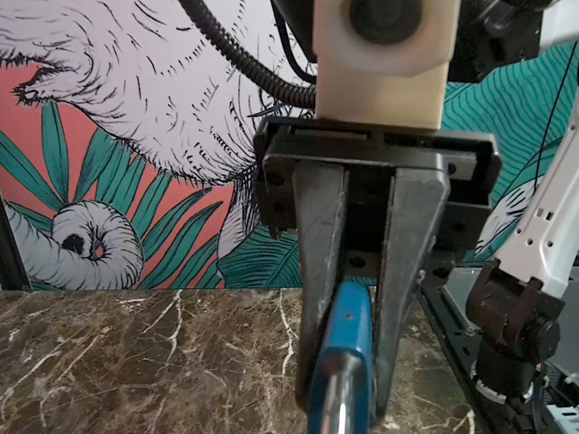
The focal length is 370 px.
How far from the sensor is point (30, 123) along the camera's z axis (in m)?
0.646

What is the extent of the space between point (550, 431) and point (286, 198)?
0.402m

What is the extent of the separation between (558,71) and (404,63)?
0.663m

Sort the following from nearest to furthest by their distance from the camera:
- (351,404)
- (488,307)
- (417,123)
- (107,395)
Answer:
(351,404), (417,123), (488,307), (107,395)

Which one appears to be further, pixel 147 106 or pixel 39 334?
pixel 147 106

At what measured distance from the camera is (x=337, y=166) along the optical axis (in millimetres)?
139

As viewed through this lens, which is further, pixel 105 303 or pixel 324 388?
pixel 105 303

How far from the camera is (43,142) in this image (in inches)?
25.80

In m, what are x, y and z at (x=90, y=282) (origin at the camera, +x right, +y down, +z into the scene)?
(-0.376, 0.121, 0.741)

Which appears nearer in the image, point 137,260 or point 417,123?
point 417,123

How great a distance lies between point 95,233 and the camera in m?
0.707

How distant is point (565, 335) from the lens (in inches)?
19.69

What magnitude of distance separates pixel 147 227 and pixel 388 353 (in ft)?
2.138

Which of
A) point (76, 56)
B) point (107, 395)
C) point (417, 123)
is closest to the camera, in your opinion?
point (417, 123)

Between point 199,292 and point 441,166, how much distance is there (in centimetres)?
56.8

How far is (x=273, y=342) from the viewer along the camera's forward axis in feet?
1.705

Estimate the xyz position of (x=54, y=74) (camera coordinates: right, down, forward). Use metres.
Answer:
(-0.356, -0.200, 0.620)

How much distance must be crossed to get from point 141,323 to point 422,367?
0.413 meters

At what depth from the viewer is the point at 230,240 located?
0.702 m

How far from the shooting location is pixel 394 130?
0.152 m

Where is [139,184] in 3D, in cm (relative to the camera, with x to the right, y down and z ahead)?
(-25.5, -5.0, 67.2)

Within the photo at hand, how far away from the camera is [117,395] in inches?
17.57

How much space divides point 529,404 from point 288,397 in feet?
0.922
